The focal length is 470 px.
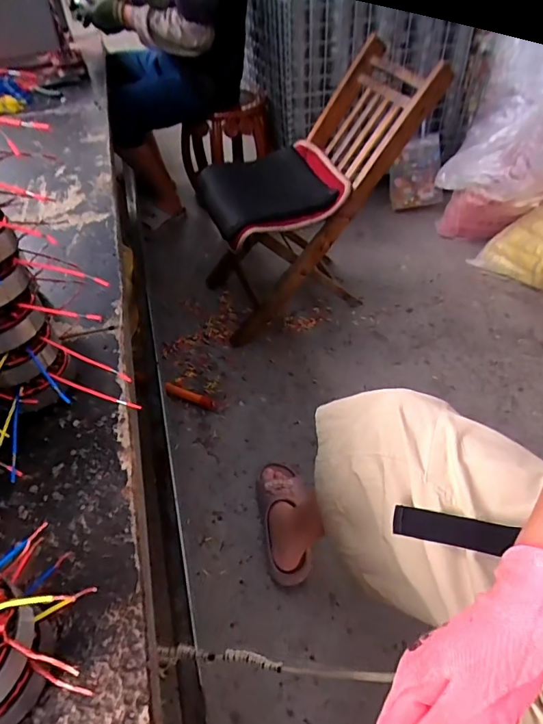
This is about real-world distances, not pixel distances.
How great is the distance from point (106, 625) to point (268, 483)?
61.6cm

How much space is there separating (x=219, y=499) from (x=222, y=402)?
0.26 m

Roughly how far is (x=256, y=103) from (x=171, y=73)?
311 mm

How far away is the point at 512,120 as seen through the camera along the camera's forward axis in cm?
129.4

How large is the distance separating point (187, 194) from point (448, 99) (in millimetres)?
1002

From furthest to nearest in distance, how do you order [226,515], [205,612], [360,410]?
1. [226,515]
2. [205,612]
3. [360,410]

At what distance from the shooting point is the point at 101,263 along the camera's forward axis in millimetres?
694

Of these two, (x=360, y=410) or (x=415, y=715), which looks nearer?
(x=415, y=715)

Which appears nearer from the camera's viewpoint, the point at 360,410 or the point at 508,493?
the point at 508,493

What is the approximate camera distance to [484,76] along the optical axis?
1.50 metres

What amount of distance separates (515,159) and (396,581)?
47.77 inches

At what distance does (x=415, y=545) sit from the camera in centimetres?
50.9

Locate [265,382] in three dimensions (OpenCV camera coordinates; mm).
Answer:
(-15, 53, 1228)

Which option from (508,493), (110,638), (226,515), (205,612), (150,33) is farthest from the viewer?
(150,33)

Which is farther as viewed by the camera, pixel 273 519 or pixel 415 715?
pixel 273 519

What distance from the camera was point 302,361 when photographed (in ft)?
4.12

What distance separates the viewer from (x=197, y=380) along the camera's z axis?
1.23m

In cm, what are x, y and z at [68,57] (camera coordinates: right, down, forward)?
(-58.8, -87.9, 134.8)

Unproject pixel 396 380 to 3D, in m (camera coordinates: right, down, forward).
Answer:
(0.327, 0.047, 1.216)

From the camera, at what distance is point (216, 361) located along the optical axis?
50.54 inches

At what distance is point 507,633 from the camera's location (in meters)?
0.25

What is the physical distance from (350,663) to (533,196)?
4.171 ft

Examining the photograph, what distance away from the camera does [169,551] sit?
0.78 m
